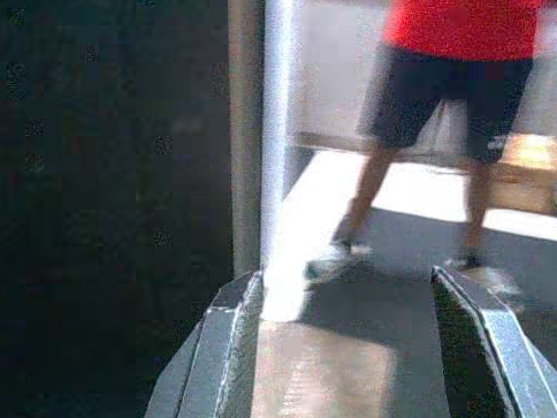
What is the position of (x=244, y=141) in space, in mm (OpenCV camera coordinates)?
(-72, -141, 1008)

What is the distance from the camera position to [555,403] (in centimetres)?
6.6

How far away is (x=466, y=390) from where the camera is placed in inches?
3.17

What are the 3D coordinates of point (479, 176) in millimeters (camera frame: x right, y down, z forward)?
(544, -85, 1275)

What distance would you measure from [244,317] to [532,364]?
0.158ft

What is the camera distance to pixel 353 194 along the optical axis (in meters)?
1.39

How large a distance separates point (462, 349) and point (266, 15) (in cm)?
97.2

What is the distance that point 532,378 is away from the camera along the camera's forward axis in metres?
0.07

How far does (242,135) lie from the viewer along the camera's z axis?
1.00 m

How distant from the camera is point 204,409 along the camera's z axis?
67mm

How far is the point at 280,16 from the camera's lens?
3.415ft

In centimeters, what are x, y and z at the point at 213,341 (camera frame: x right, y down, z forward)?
(-1.1, 2.2, 7.9)

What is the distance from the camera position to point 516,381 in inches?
2.74

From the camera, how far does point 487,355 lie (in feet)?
0.25
